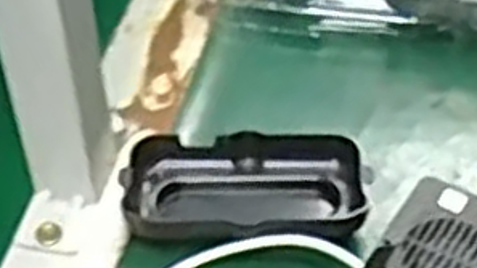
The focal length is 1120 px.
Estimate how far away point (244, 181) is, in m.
0.512
